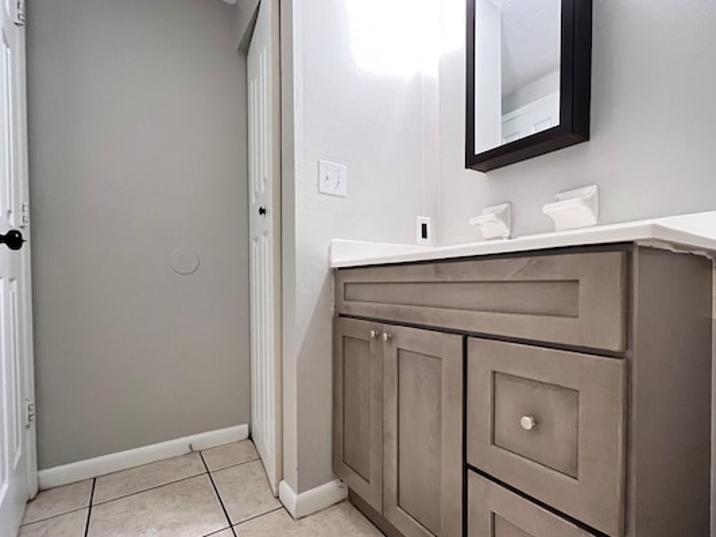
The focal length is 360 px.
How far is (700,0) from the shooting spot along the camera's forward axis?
873 mm

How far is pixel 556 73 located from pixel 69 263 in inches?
74.1

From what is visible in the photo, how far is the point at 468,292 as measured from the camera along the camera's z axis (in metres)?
0.79

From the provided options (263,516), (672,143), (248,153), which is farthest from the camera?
(248,153)

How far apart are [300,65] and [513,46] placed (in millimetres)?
715

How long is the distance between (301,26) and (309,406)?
1302mm

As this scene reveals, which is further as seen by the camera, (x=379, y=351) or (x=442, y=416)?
(x=379, y=351)

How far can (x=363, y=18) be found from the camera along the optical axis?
4.73ft

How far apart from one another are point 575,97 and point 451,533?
3.89ft

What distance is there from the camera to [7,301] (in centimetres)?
111

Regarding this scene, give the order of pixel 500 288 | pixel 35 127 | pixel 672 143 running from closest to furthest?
pixel 500 288
pixel 672 143
pixel 35 127

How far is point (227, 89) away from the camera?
6.13 ft

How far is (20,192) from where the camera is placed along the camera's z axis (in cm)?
133

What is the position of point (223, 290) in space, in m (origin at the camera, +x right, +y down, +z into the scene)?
(-0.67, 0.12, 1.82)

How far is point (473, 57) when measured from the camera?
1381 mm

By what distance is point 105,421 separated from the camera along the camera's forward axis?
1.52 m

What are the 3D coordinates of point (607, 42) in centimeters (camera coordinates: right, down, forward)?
(69, -62, 104)

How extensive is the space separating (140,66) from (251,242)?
88 centimetres

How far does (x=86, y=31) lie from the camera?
61.9 inches

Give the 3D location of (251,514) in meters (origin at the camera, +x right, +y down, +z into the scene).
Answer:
(-0.36, 0.85, 1.20)

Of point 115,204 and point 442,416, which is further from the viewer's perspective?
point 115,204

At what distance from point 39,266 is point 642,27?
2115 mm

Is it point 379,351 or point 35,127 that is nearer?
point 379,351
